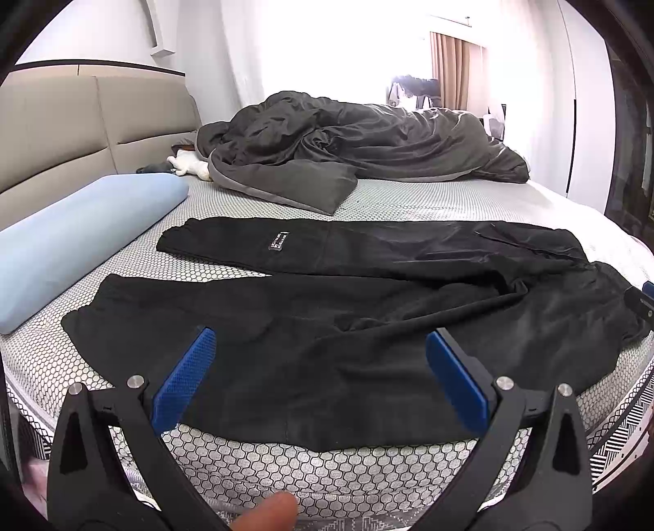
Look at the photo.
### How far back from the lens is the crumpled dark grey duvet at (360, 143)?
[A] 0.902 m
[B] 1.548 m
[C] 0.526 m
A

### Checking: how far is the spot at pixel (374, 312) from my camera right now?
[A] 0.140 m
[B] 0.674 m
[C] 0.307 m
C

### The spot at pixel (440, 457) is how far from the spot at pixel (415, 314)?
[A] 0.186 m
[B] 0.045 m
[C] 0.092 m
A

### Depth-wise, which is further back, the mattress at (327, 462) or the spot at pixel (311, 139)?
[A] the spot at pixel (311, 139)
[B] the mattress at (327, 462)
A

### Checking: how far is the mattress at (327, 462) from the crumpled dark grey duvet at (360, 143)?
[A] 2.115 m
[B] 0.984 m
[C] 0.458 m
B

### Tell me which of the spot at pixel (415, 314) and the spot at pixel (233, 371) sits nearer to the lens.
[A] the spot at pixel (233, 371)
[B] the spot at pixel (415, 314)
A

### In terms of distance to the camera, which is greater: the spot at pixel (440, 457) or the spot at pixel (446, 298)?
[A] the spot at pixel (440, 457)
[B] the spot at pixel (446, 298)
B

